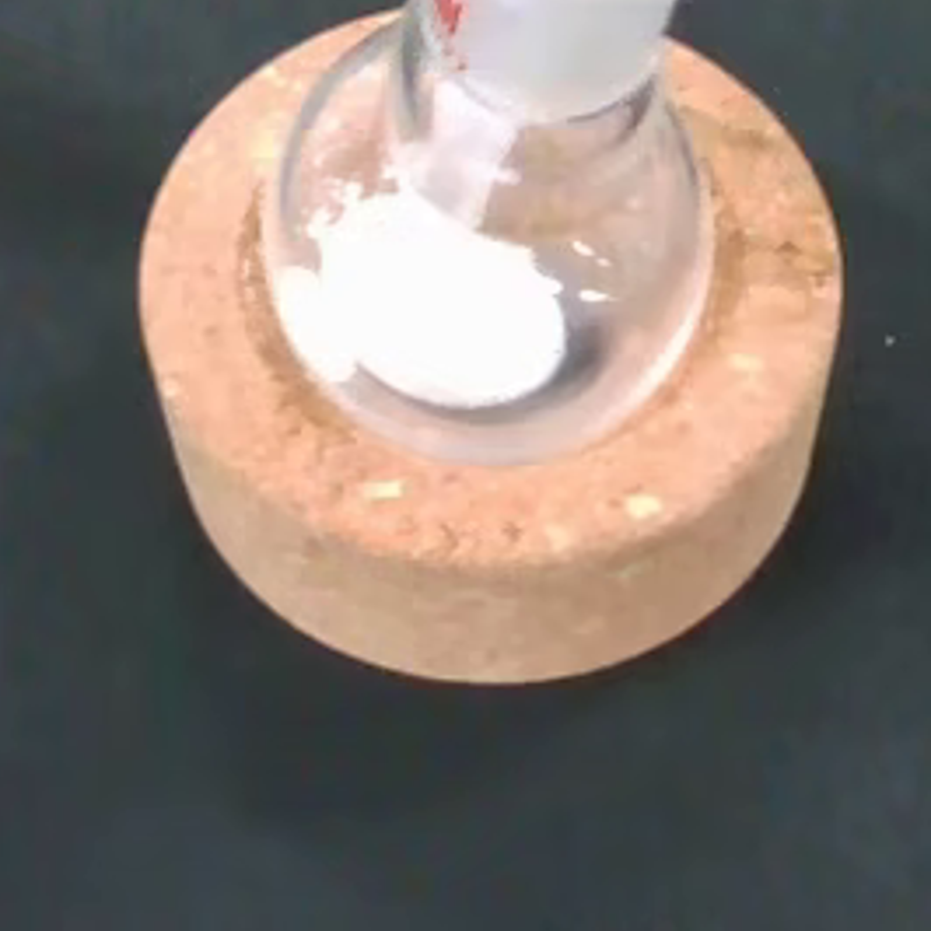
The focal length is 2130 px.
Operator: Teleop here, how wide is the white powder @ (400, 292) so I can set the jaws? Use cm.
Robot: ~1.9 cm.
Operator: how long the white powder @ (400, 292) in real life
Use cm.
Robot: ~3.0 cm.
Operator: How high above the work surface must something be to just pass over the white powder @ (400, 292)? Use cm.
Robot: ~4.3 cm.
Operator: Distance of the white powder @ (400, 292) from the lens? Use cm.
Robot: ~22.7 cm.
